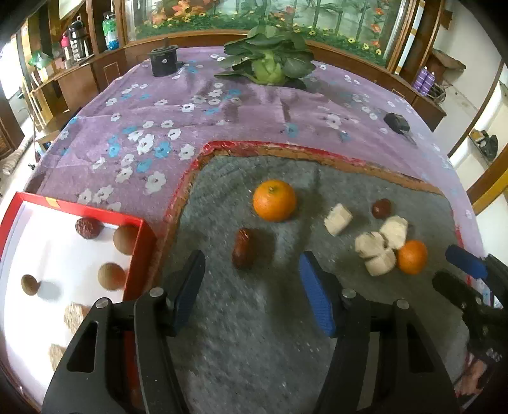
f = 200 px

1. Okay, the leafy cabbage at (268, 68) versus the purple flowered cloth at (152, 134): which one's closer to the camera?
The purple flowered cloth is closer to the camera.
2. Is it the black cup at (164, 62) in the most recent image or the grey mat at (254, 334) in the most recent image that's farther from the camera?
The black cup, it's more distant.
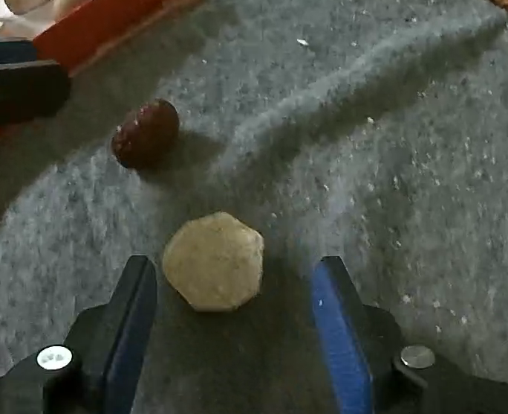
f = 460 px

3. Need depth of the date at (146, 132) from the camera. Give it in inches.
I'd estimate 6.1 in.
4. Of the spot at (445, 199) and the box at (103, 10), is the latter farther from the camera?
yes
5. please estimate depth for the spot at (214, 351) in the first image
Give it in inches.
Approximately 4.0 in.
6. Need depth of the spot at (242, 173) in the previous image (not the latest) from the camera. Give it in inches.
Roughly 7.0 in.
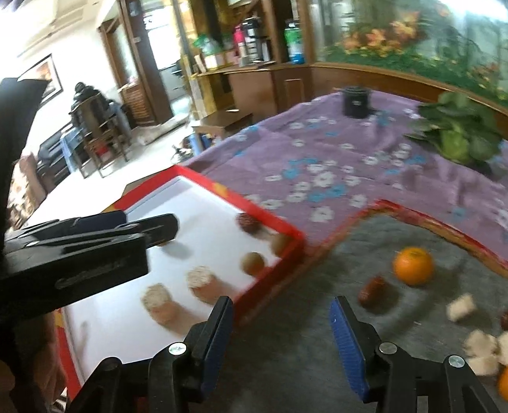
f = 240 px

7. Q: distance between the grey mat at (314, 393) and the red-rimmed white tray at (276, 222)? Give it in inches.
Roughly 6.1 in.
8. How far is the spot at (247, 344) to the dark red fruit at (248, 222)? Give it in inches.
Close to 4.9 in.
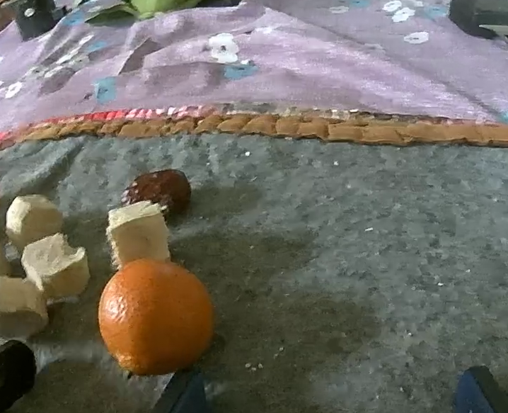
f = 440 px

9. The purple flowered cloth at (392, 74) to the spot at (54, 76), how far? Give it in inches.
Around 10.5 in.
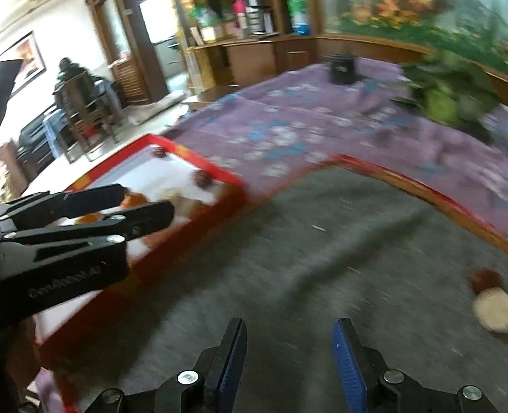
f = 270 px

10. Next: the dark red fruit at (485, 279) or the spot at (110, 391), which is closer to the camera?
The spot at (110, 391), it seems.
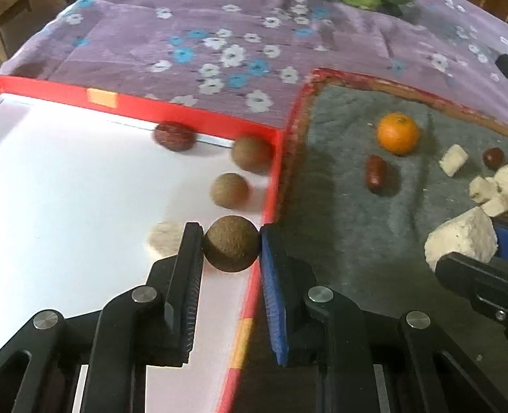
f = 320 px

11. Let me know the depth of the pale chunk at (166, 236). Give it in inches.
The pale chunk at (166, 236) sits about 6.4 in away.
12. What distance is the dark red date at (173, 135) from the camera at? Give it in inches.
About 8.2 in.
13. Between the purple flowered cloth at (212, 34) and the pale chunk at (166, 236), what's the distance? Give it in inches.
About 9.2 in, straight-line.
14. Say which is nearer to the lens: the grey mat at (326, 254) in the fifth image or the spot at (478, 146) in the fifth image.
The grey mat at (326, 254) in the fifth image is nearer.
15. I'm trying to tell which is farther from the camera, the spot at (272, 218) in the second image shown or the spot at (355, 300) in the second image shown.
The spot at (272, 218) in the second image shown is the farther one.
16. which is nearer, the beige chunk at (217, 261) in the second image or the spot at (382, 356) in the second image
The spot at (382, 356) in the second image is closest.
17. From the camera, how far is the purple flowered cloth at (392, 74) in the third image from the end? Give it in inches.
Depth: 8.6 in.
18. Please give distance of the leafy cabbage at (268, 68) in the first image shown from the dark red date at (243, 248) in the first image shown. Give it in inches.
11.5 in
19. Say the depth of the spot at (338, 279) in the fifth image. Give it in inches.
Approximately 6.8 in.
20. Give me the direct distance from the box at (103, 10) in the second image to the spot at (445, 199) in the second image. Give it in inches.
It's about 6.4 in.
